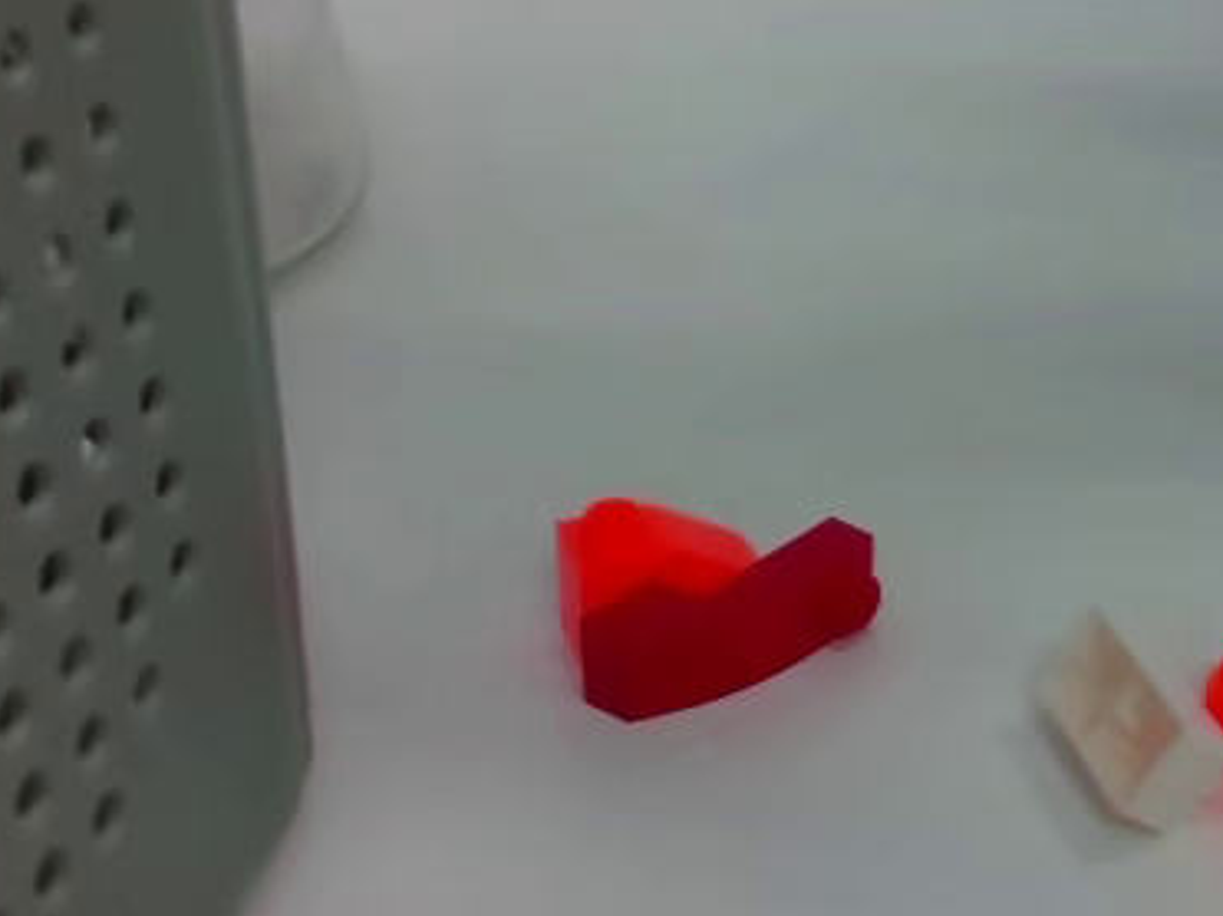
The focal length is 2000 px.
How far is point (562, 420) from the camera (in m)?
0.385
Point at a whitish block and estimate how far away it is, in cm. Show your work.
Location: (1155, 766)
Edge pixels: (1084, 767), (1159, 692)
Size in pixels = sqrt((1159 - 1084)^2 + (767 - 692)^2) = 106 px
Real size ≈ 1.5 cm
Distance = focal length * real size / size in pixels = 2000 * 1.5 / 106 = 28.3 cm
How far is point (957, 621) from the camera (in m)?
0.319
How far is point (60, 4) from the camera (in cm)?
19.2
